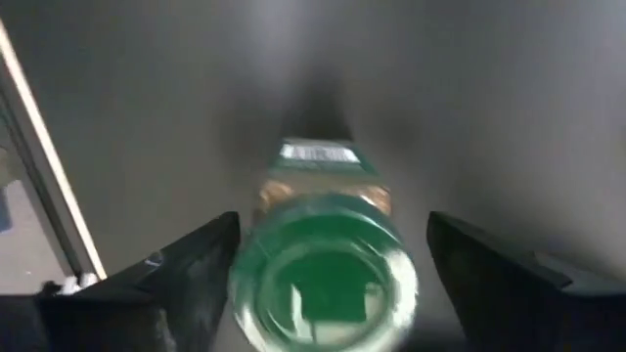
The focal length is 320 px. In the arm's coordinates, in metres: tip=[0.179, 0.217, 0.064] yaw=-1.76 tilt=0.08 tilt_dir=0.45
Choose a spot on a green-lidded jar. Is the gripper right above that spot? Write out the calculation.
Green-lidded jar: at (323, 264)
Going straight down, the gripper lands at: (342, 229)
Gap right in the picture ≈ -0.006 m
Gap up in the picture ≈ 0.012 m (as if seen from straight overhead; perspective puts the point's pixel below the landing spot)
Picture right, in the arm's axes = (cos(yaw), sin(yaw)) = (cos(-1.76), sin(-1.76)) = (-0.188, -0.982)
Picture up, in the arm's axes = (-sin(yaw), cos(yaw)) = (0.982, -0.188)
Move = gap right * picture right + gap up * picture up = -0.006 * (-0.188, -0.982) + 0.012 * (0.982, -0.188) = (0.013, 0.004) m
Target = tip + move = (0.179, 0.217) + (0.013, 0.004) = (0.192, 0.221) m
Length of the move = sqrt(0.013^2 + 0.004^2) = 0.014 m
Lined up (within 0.02 m)? 0.014 < 0.02, so yes
